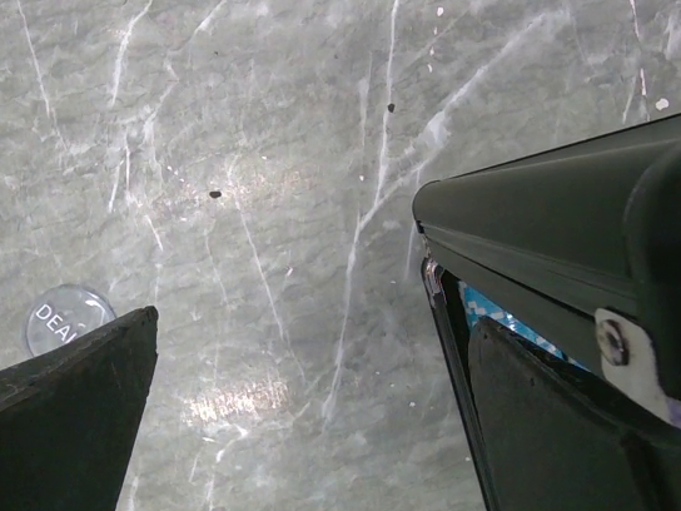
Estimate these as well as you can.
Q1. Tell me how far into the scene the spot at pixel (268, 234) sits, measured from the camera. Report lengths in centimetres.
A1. 28.8 centimetres

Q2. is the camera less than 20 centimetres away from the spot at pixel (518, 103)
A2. Nope

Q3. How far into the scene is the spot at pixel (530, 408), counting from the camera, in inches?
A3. 4.0 inches

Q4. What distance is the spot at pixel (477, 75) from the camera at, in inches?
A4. 11.2 inches

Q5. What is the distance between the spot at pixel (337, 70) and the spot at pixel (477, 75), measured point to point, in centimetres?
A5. 7.4 centimetres

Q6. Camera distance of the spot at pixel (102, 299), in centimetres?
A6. 28.8 centimetres

